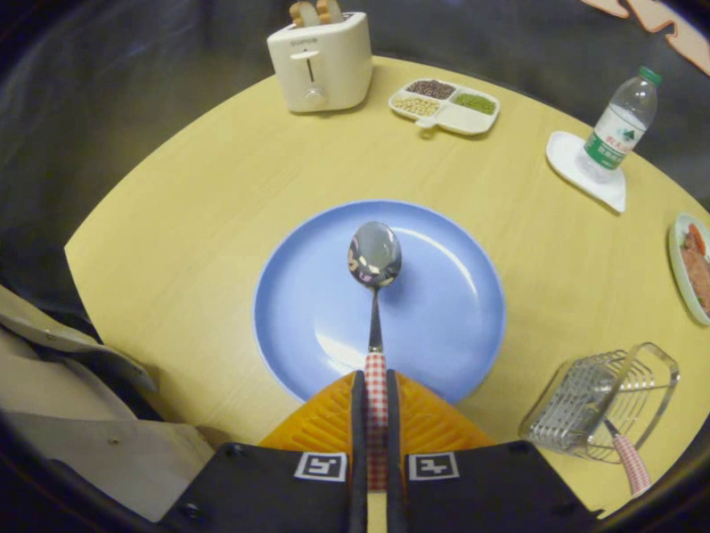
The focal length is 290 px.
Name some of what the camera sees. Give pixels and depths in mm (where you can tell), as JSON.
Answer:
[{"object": "bright wire cutlery holder", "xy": [587, 399]}, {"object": "clear plastic bottle", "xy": [620, 129]}, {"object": "satin plastic toaster", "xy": [320, 61], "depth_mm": 288}, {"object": "plate", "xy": [303, 303], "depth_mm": 256}, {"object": "spoon", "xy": [374, 267], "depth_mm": 202}]

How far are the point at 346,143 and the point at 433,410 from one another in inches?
14.17

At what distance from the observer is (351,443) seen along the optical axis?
0.081 metres

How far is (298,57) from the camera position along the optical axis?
10.83 inches

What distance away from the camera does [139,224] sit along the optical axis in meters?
0.349

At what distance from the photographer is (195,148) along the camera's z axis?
1.327ft

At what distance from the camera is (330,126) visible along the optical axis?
0.377 m

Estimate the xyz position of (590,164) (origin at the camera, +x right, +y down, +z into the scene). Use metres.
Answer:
(0.321, -0.162, 0.282)

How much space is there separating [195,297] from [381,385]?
24.3cm

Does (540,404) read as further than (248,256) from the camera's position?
No

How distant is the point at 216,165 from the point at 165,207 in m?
0.103

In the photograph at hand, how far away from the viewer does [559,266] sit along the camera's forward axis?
25.1 cm

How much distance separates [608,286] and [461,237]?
19.2 cm

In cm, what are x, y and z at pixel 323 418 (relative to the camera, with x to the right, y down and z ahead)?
(-1.4, 6.8, 10.0)

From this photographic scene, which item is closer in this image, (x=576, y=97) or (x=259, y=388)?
(x=259, y=388)

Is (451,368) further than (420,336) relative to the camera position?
No

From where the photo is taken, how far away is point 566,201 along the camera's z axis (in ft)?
0.931

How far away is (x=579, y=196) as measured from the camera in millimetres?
285
